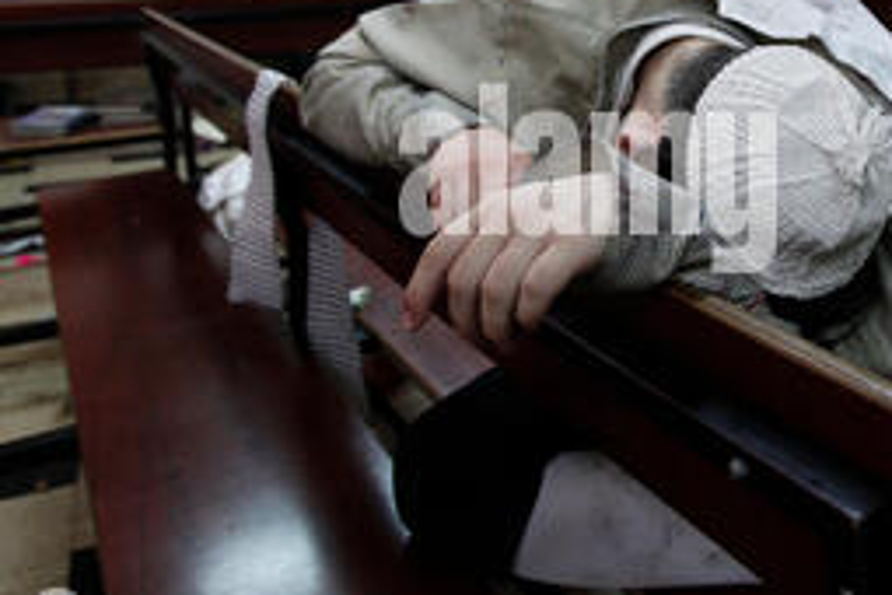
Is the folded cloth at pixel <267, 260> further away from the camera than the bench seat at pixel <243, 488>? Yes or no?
yes
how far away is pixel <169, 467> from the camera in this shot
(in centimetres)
I'd estimate 150.3 centimetres.
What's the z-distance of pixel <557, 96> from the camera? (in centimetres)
175.7 centimetres from the camera.
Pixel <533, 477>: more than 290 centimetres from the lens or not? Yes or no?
no
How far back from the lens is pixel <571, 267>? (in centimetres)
95.8 centimetres.
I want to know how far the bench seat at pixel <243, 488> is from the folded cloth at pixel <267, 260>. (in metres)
Looks like 0.448 metres.
